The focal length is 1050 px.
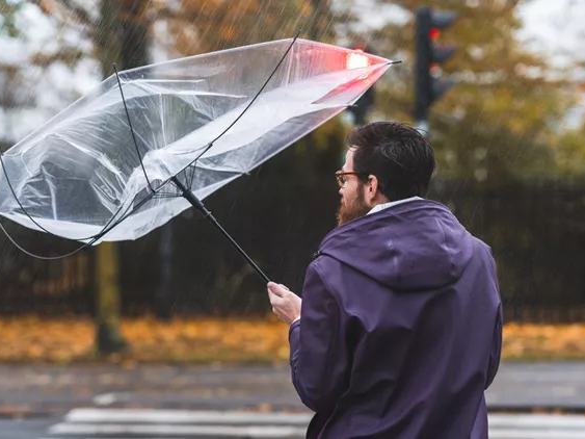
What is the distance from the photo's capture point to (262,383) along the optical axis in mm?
10894

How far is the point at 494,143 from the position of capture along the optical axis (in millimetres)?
19722

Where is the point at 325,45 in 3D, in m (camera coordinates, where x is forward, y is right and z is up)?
(3.27, 0.10, 0.54)

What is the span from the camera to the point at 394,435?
2.46 metres

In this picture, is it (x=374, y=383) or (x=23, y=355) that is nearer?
(x=374, y=383)

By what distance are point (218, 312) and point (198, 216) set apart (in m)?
1.55

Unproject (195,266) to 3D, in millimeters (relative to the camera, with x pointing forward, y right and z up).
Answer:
(16343, -1506, -737)

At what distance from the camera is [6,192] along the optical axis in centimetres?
333

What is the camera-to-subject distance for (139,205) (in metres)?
3.18

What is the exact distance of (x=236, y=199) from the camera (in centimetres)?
1611

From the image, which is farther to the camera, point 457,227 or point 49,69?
point 49,69

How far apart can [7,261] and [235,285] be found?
12.0 feet

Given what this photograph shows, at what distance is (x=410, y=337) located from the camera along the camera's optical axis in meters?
2.45

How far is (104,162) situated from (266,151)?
2.26 ft

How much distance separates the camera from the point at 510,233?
16.1 m

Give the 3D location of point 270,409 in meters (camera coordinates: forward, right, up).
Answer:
(9.54, -0.20, -1.72)

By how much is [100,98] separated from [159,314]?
13056mm

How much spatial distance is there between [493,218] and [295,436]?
851 cm

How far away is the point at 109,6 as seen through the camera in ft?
40.1

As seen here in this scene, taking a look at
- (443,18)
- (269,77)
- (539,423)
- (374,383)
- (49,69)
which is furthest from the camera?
(49,69)

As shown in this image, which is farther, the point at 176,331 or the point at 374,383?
the point at 176,331

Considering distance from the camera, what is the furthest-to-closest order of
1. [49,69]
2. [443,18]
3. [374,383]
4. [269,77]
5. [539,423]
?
[49,69]
[443,18]
[539,423]
[269,77]
[374,383]

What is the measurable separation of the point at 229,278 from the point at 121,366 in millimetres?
4359
